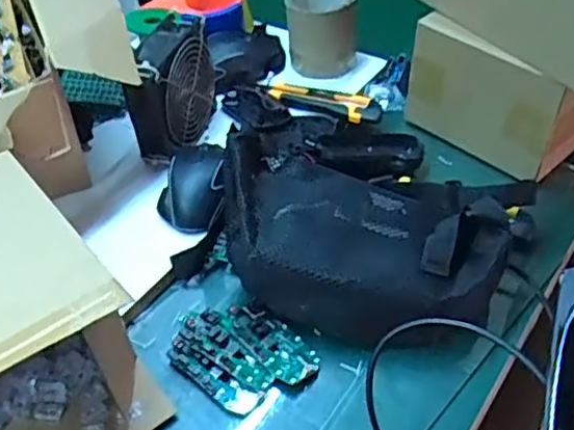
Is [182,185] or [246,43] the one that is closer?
[182,185]

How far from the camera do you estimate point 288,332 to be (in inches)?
22.52

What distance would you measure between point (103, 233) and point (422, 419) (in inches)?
13.57

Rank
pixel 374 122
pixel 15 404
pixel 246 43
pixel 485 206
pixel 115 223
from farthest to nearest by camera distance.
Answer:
pixel 246 43, pixel 374 122, pixel 115 223, pixel 485 206, pixel 15 404

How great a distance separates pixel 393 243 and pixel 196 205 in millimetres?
196

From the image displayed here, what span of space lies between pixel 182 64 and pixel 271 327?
0.300 meters

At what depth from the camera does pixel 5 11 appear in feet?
2.108

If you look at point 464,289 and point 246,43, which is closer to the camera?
point 464,289

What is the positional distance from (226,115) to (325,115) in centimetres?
11.6

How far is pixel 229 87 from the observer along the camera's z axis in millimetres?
809

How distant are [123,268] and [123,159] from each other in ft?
0.528

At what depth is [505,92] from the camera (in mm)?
668

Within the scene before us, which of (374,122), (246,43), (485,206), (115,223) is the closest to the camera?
(485,206)

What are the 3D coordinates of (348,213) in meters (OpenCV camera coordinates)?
(0.055, -0.001, 0.597)

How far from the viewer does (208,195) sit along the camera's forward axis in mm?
652

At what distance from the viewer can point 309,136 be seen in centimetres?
74.0

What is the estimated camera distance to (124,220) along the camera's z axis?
0.669 m

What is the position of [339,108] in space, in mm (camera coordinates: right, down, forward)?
(59, -120, 763)

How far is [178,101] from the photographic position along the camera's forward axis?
27.69 inches

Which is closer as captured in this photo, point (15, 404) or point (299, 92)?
point (15, 404)

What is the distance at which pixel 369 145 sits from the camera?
715mm

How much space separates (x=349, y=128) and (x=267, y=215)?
0.697ft

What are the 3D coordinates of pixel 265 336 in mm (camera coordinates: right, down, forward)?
(-18, 102, 565)
